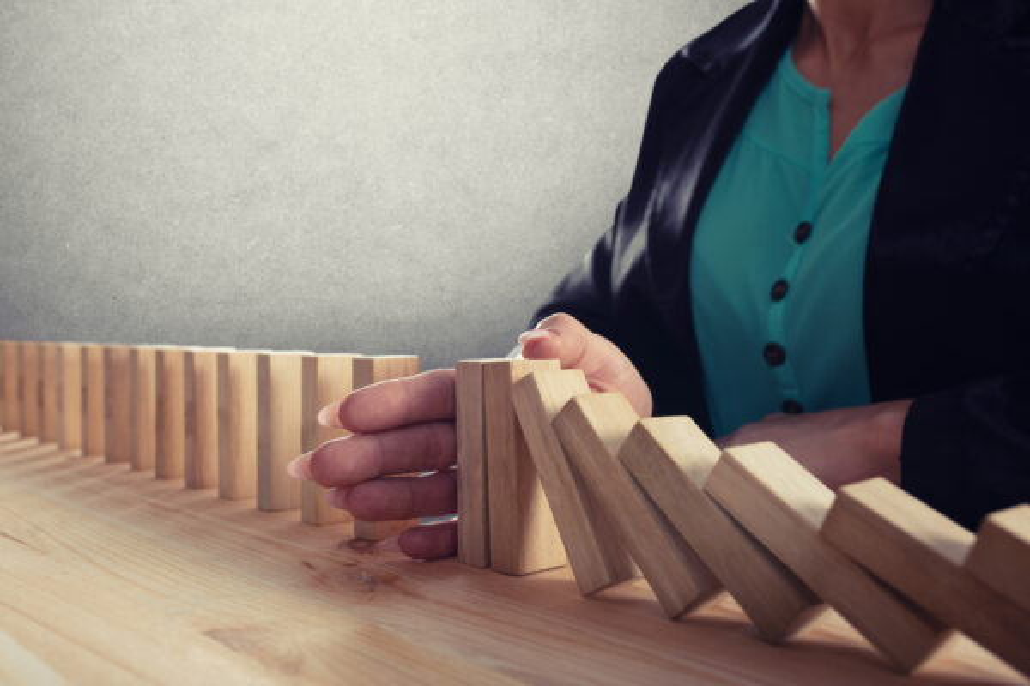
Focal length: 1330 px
Am I right that the point at x=503, y=431 is closer to the camera than the teal blouse @ x=787, y=256, or not?
Answer: yes
How far off is the point at x=792, y=88 from whoever took this picture?
Answer: That's 1.29 m.
Depth of the point at x=763, y=143 from the viewer?
Answer: The depth is 1.29 m.
How far does the camera sit from the point at x=739, y=249?
Answer: Its depth is about 1.25 m.
How far off is the teal blouse @ x=787, y=256 from the point at x=763, y=143?
Answer: Around 0.14 m, point to point.
